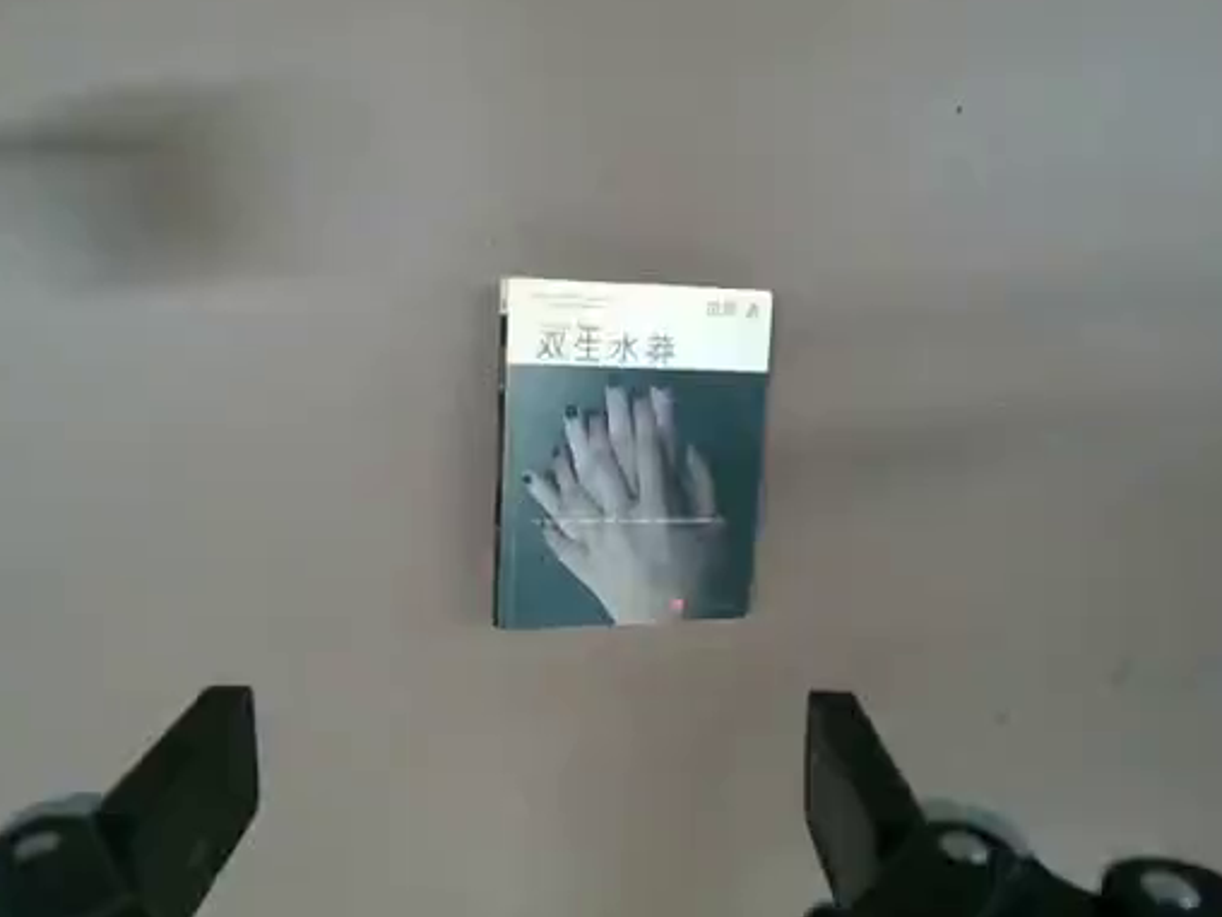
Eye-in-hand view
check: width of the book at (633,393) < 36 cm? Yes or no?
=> Yes.
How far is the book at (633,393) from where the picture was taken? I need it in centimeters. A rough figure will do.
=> 57 cm.
